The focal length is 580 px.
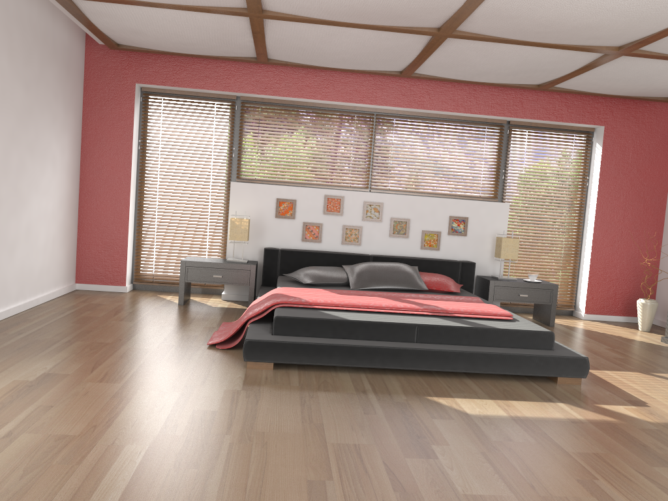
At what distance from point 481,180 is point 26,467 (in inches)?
209

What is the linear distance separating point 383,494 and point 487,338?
6.23 ft

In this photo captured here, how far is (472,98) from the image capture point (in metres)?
6.05

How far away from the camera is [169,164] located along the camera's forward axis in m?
6.02

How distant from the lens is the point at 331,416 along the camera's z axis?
2820 mm

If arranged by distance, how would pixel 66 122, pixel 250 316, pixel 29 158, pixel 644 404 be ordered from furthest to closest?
pixel 66 122 → pixel 29 158 → pixel 250 316 → pixel 644 404

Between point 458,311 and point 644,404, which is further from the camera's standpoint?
point 458,311

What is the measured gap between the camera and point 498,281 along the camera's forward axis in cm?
567

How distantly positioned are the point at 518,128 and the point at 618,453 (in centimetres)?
437

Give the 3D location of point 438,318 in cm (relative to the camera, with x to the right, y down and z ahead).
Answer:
(72, 47, 400)

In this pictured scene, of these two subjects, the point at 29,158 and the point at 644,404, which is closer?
the point at 644,404

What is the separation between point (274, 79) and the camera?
586cm

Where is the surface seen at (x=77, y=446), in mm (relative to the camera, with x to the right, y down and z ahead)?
(-1013, 774, 2283)

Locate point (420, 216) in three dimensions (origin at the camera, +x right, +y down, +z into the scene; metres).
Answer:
(0.90, -0.36, 6.00)

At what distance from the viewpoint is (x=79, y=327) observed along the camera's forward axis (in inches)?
168

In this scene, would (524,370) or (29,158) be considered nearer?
(524,370)

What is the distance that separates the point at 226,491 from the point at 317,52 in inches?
152

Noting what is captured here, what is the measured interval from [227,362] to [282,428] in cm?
110

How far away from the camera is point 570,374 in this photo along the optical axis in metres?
3.67

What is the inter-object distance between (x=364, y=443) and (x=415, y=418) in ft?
1.49

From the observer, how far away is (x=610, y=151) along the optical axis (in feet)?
20.4

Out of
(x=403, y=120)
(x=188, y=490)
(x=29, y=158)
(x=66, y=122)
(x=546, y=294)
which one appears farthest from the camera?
(x=403, y=120)

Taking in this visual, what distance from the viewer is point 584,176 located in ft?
21.0
